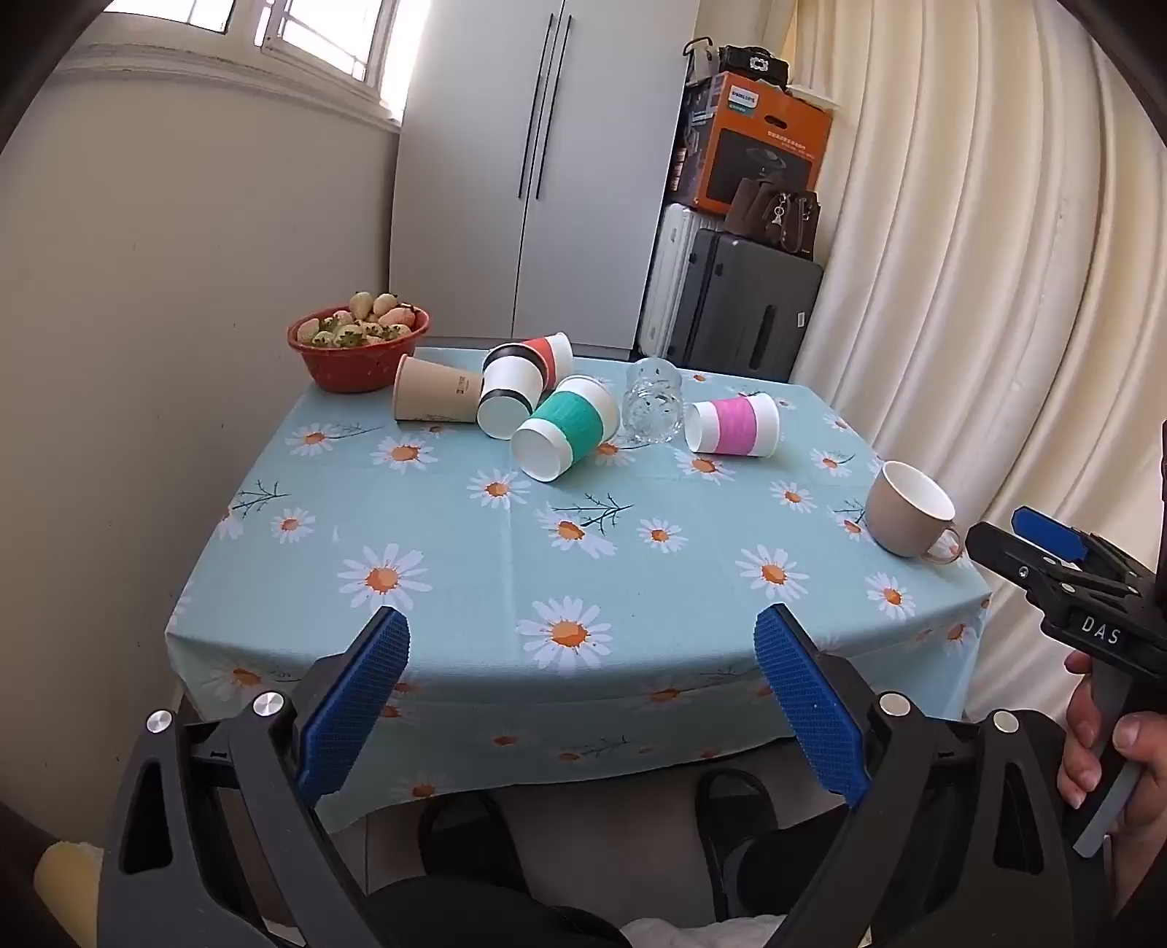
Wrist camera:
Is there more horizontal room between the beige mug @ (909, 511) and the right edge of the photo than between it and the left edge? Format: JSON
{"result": "no"}
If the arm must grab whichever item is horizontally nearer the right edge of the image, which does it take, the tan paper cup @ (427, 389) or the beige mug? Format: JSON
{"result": "the beige mug"}
